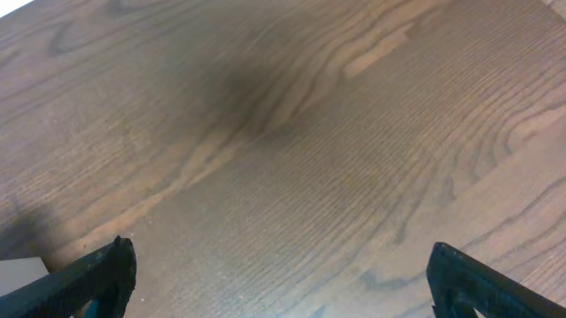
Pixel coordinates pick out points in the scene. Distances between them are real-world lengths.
How much is the distance from the spot at pixel (116, 221) to the spot at pixel (221, 290)?
0.136 m
What is the depth value of the spot at pixel (411, 233)?
0.310 m
Estimate the camera's range to the spot at pixel (116, 221).
0.318 m
The spot at pixel (151, 230) closer than the spot at pixel (422, 64)? (Y/N)
Y
From where this photo was taken, how far away is the spot at pixel (285, 167)?
0.330 m
Estimate the distance from the camera to the spot at pixel (221, 290).
0.298 m
